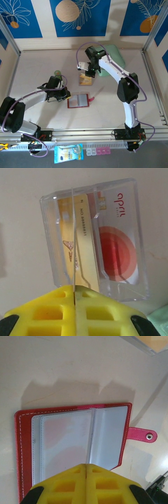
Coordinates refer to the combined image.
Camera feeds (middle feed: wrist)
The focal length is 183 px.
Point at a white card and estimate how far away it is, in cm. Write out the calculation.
Position in the image: (119, 251)
Endpoints: (113, 188), (121, 282)
Size in the image = √((121 - 113)² + (282 - 188)²) = 94 px
Actual size ≈ 8.3 cm
Depth = focal length × actual size / size in the image = 183 × 8.3 / 94 = 16.2 cm
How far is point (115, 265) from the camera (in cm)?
16.5
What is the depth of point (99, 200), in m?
0.16
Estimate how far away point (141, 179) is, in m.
0.20
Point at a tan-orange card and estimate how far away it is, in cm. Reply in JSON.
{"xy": [82, 239], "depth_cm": 16.5}
